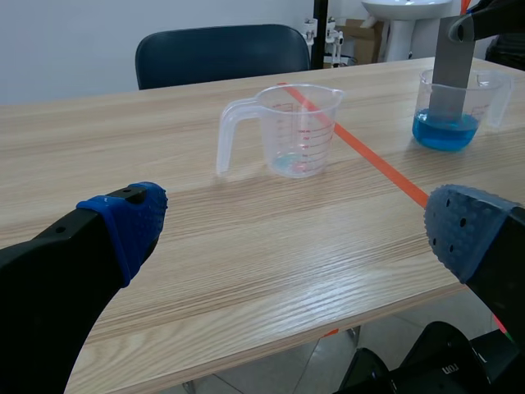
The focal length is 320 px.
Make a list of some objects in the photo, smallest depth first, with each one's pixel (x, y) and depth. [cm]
clear plastic measuring cup: [297, 121]; 31.4 cm
grey metal strip: [453, 61]; 36.4 cm
clear plastic measuring cup: [447, 118]; 39.4 cm
dark blue chair: [194, 56]; 75.1 cm
brown cardboard box: [367, 41]; 251.5 cm

